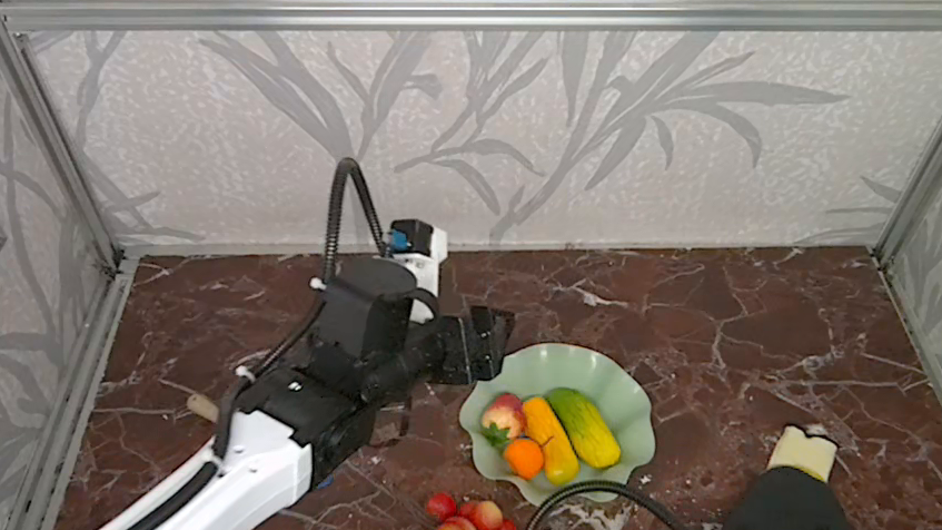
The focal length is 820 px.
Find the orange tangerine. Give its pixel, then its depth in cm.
(523, 457), 97.5 cm
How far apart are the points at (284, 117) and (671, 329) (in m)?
0.606
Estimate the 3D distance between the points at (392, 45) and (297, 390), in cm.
57.8
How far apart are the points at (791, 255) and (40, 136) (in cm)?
107.4
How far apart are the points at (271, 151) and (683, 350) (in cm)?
63.2
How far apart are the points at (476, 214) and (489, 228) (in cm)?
3.6
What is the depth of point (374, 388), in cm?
64.7
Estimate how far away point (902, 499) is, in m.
0.983
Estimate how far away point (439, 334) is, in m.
0.719
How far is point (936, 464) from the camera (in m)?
1.016
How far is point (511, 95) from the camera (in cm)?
107.9
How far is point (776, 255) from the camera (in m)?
1.241
